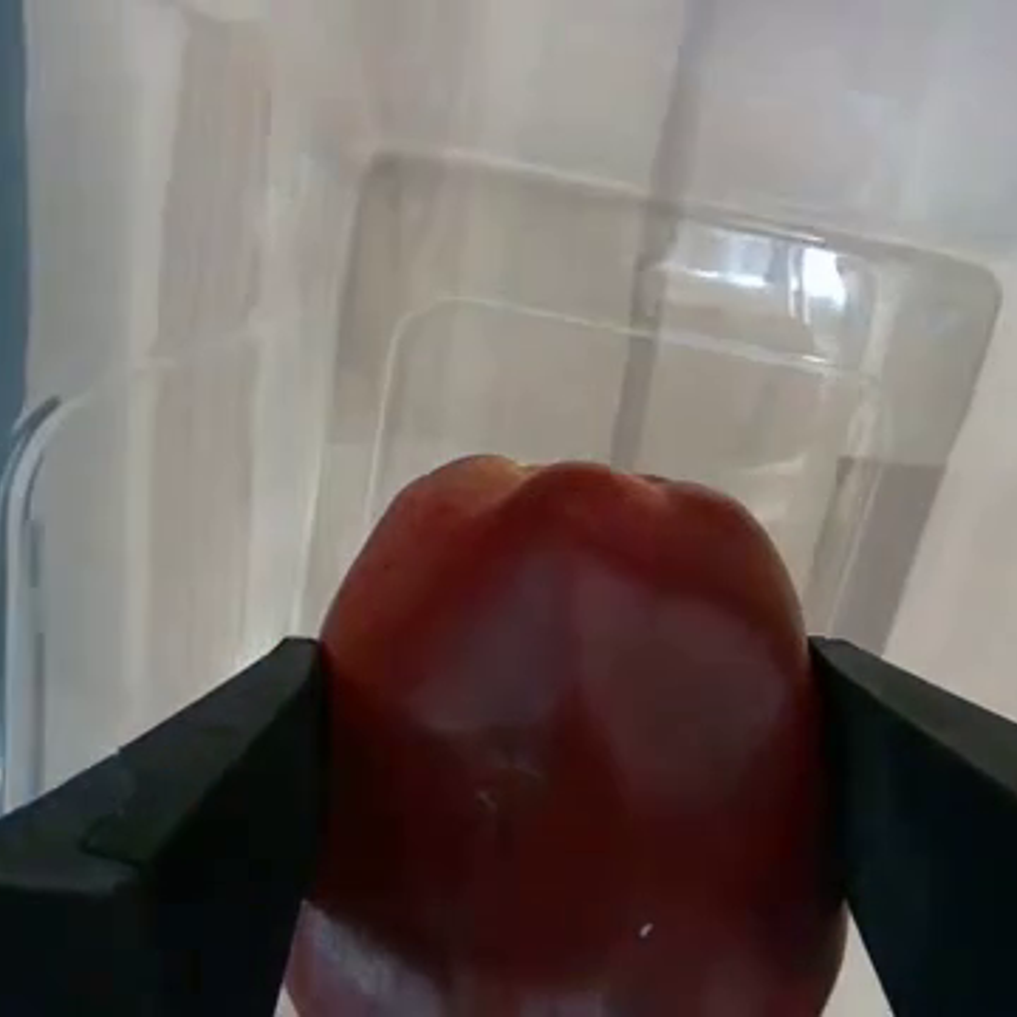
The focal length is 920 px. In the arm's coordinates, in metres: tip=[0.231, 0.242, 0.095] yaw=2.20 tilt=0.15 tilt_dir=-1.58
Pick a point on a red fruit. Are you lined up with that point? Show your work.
Red fruit: at (566, 738)
Where the gripper would land: (567, 676)
Gap right in the picture ≈ 0.001 m
Gap up in the picture ≈ 0.004 m
Picture right, in the arm's axes = (cos(yaw), sin(yaw)) = (cos(2.20), sin(2.20)) = (-0.589, 0.808)
Picture up, in the arm's axes = (-sin(yaw), cos(yaw)) = (-0.808, -0.589)
Move = gap right * picture right + gap up * picture up = 0.001 * (-0.589, 0.808) + 0.004 * (-0.808, -0.589) = (-0.004, -0.002) m
Goal = tip + move = (0.231, 0.242) + (-0.004, -0.002) = (0.227, 0.240) m
Length of the move = sqrt((-0.004)^2 + (-0.002)^2) = 0.004 m
Lined up (within 0.02 m)? 0.004 < 0.02, so yes
